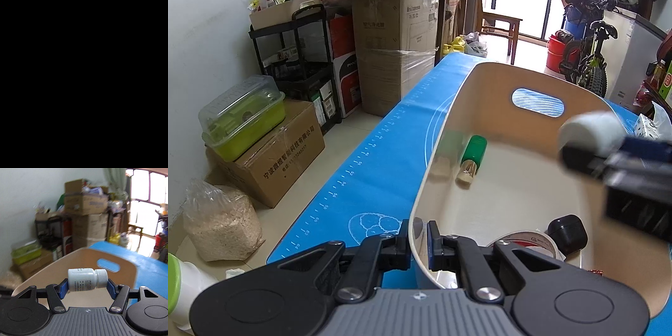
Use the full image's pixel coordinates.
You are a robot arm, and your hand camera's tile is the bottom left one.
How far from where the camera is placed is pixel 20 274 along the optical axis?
35.30 inches

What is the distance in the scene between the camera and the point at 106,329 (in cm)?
3.7

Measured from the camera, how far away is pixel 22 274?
828 millimetres

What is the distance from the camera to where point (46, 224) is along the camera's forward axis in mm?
1210

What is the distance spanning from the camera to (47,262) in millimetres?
990

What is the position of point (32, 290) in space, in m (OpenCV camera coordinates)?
(-0.050, 0.035, 0.077)

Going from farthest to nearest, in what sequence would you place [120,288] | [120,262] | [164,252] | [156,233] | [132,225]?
[156,233] → [132,225] → [164,252] → [120,262] → [120,288]

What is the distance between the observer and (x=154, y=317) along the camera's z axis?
0.04m

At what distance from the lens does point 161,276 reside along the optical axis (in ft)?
1.16

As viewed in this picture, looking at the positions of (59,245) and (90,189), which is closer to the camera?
(90,189)

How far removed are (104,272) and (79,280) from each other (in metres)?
0.04

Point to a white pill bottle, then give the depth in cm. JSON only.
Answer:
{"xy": [87, 279], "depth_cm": 11.5}

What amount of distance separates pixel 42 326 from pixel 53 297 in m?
0.03

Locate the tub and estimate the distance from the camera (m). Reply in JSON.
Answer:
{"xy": [75, 261], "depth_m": 0.318}

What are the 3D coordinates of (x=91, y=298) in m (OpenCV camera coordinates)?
(0.022, 0.143, 0.276)

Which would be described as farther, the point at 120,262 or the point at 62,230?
the point at 62,230

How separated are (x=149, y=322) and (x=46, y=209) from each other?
1.19 metres

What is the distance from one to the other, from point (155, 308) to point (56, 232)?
1.21 m

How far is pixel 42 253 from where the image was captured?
0.98 m
